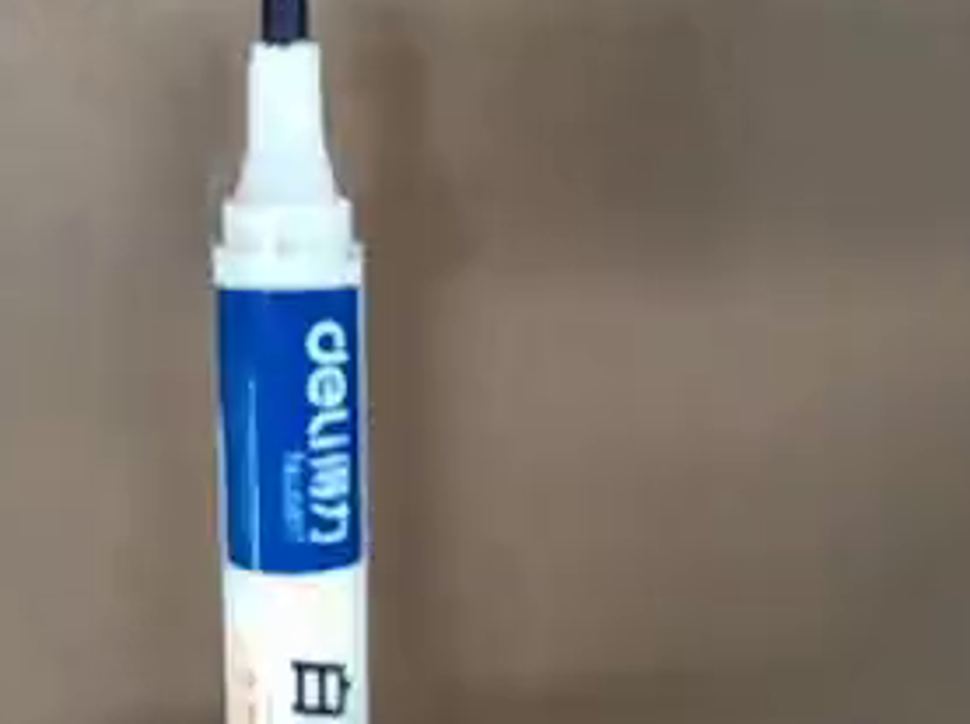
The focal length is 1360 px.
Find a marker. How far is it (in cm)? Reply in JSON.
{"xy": [285, 264], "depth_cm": 12.2}
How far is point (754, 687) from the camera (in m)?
0.16
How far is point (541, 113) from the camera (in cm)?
14.6
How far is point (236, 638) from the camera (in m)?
0.13
